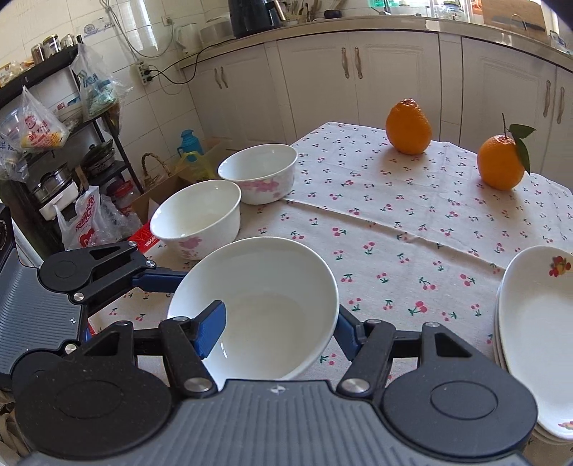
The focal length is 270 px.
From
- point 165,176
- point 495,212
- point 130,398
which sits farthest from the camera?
point 165,176

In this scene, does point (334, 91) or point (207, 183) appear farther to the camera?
point (334, 91)

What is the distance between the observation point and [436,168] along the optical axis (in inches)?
14.07

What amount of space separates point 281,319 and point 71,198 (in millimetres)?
1317

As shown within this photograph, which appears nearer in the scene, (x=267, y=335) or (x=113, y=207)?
(x=267, y=335)

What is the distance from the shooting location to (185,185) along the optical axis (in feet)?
3.572

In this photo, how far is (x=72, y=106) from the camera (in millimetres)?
890

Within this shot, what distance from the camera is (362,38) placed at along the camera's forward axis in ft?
2.563

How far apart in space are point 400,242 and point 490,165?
0.684 ft

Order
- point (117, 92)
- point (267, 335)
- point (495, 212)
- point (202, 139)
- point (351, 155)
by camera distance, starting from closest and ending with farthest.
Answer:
point (267, 335), point (495, 212), point (351, 155), point (117, 92), point (202, 139)

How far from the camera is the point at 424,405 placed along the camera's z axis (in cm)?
4.6

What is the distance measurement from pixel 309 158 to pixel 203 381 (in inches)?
17.00

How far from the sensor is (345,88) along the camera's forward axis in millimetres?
998

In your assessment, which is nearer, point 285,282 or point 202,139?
point 285,282

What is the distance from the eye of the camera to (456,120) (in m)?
0.774

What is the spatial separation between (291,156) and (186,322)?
300 millimetres

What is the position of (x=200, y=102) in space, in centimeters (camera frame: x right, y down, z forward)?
(-55.4, -102.5, 164.6)

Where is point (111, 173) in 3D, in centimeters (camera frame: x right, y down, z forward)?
(-88.8, -39.1, 118.9)

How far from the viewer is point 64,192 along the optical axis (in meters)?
0.937

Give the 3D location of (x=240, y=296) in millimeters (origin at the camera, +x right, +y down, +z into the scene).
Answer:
(-25, 33, 178)

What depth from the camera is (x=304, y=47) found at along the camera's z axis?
3.134 feet

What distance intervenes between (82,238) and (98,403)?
4.188 ft

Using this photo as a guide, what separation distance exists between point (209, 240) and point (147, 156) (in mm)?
1579
